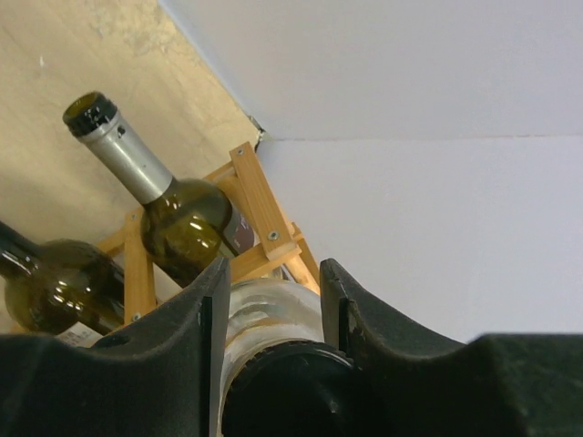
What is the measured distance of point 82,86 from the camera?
0.36 meters

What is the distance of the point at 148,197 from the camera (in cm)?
25.2

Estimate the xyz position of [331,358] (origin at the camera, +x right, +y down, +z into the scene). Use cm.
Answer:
(0.8, 2.9, 8.1)

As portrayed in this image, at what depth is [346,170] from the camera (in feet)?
1.84

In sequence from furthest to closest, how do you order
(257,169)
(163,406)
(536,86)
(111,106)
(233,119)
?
(233,119)
(536,86)
(257,169)
(111,106)
(163,406)

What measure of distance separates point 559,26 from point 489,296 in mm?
251

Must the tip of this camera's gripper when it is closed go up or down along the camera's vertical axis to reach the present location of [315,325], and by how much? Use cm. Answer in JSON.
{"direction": "down", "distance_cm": 2.8}

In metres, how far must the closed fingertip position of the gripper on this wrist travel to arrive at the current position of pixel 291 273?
0.13

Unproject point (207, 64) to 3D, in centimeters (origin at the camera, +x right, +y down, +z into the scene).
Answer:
(-10.7, -19.5, 49.8)

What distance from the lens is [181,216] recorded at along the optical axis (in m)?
0.27

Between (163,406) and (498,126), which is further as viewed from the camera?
(498,126)

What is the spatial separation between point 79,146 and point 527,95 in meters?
0.45

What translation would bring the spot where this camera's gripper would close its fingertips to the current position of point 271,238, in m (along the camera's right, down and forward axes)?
(-0.007, -0.005, 0.103)

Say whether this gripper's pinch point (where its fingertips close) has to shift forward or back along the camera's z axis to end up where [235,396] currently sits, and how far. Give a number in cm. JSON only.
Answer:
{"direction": "back", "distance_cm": 7.3}

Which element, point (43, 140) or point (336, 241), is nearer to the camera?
point (43, 140)

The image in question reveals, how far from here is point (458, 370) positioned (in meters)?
0.04

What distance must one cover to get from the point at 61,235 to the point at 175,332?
338 mm

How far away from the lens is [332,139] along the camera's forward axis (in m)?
0.59

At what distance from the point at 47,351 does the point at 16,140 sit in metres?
0.36

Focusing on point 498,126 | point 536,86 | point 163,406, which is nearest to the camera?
point 163,406

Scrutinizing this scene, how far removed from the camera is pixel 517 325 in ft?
1.26

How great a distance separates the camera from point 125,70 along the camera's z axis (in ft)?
1.31

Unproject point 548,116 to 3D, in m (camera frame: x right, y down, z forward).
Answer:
(0.278, -0.110, 0.433)

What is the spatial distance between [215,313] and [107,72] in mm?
365

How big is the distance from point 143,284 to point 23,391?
25.5cm

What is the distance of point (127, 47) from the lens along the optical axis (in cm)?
39.9

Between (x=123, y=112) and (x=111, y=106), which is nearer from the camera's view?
(x=111, y=106)
